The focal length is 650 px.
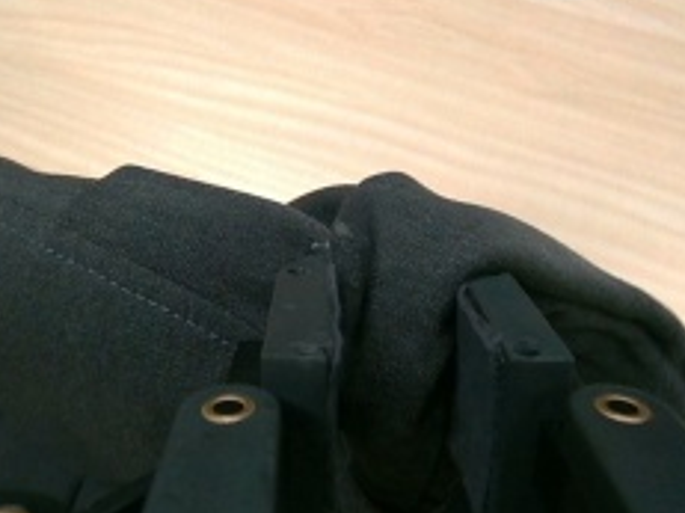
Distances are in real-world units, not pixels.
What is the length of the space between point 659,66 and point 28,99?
308 mm

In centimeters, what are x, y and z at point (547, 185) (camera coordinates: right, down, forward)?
(8.6, -3.0, 27.4)

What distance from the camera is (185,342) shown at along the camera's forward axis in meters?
0.126

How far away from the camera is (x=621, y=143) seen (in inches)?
11.20

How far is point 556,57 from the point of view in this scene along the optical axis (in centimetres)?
31.7

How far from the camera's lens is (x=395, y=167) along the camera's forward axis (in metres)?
0.283

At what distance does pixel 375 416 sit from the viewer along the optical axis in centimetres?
10.3

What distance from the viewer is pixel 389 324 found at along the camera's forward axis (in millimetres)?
102

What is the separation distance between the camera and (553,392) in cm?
7.6

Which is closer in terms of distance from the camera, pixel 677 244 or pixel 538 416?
pixel 538 416

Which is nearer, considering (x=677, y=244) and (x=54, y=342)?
(x=54, y=342)

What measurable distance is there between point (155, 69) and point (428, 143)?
0.145 meters

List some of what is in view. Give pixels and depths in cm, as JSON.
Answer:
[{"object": "cloth", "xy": [152, 295], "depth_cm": 13.4}]

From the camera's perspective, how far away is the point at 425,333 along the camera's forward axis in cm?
9.7

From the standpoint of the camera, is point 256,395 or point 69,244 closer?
point 256,395

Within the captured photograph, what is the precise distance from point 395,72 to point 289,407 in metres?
0.265

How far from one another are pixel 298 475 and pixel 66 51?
325 mm

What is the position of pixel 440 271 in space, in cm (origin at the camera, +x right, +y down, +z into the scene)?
(1.5, 0.2, 10.2)
